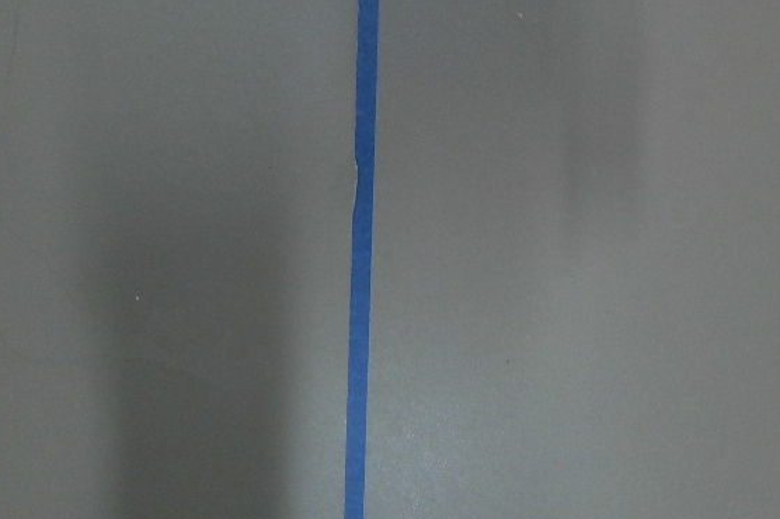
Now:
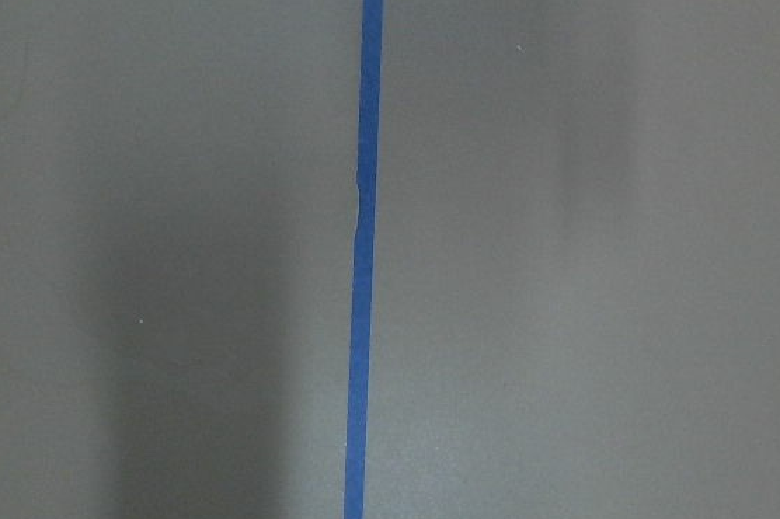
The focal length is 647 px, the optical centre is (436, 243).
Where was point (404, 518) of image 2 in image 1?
[406, 495]
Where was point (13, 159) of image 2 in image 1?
[5, 133]
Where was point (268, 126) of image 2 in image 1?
[264, 98]
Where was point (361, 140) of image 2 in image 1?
[358, 112]
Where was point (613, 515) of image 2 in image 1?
[618, 492]
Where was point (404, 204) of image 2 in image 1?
[403, 177]
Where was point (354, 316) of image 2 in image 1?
[353, 291]
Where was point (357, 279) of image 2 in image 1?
[355, 254]
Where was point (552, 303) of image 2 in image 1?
[555, 278]
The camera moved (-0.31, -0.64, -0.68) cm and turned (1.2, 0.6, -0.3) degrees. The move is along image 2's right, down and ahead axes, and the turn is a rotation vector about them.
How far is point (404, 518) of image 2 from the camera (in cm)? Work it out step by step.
Match in image 1: (406, 495)
Lens distortion: small
Corrected for the turn = (406, 495) rotated by (-1.2, -0.6, 0.3) degrees = (398, 511)
Disparity in y = 511 - 518 = -7 px, too small to triangulate
Depth by eye: about 33.9 cm
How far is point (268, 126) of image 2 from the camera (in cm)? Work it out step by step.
Match in image 1: (264, 98)
Lens distortion: small
Corrected for the turn = (264, 98) rotated by (-1.2, -0.6, 0.3) degrees = (258, 111)
Disparity in y = 111 - 126 = -15 px
Pixels from centre = 111 - 243 = -132 px
Depth = (focal length * move down - pixels from centre * move ahead) / disparity = (647 * (-0.64) - (-132) * (-0.68)) / (-15) = (-414.08 - 89.76) / (-15) = -503.84 / (-15) = 33.6 cm
